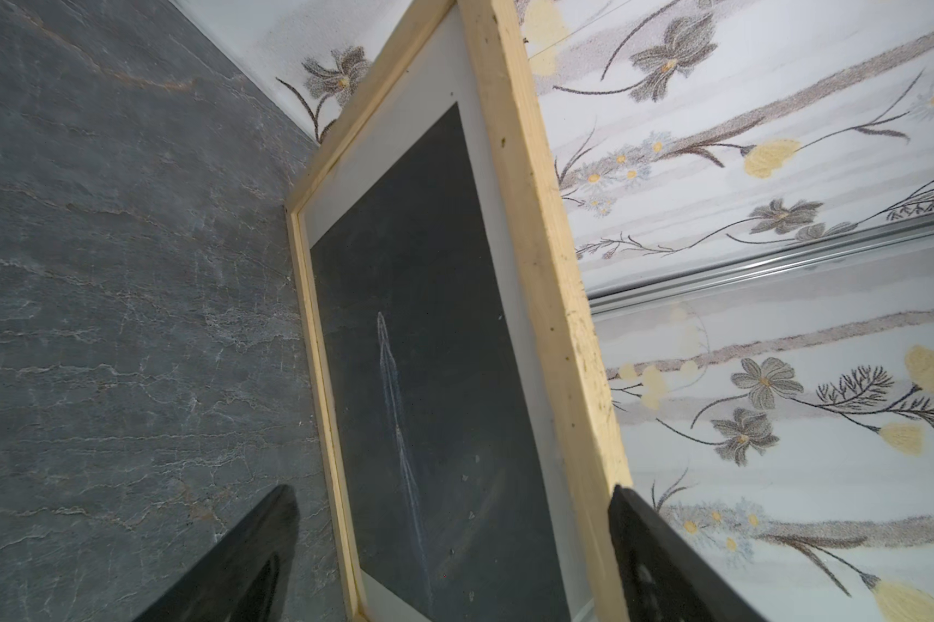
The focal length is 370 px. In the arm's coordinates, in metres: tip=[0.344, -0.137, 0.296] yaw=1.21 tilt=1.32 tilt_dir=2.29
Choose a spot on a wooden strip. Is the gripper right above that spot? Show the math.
Wooden strip: pixel (541, 236)
Spot straight below the gripper: (19, 527)
Error right in the image ≈ 0.031 m
Error up in the image ≈ 0.096 m
Image right, in the arm's axes = (cos(yaw), sin(yaw)) = (cos(1.21), sin(1.21)) = (0.353, 0.936)
Image up, in the arm's axes = (-sin(yaw), cos(yaw)) = (-0.936, 0.353)
Move = error right × image right + error up × image up = 0.031 × (0.353, 0.936) + 0.096 × (-0.936, 0.353) = (-0.079, 0.063) m
New position = tip + move = (0.344, -0.137) + (-0.079, 0.063) = (0.265, -0.074) m
Length of the move = √((-0.079)² + 0.063²) = 0.101 m
Lined up (within 0.02 m)? 0.101 ≥ 0.02, so no
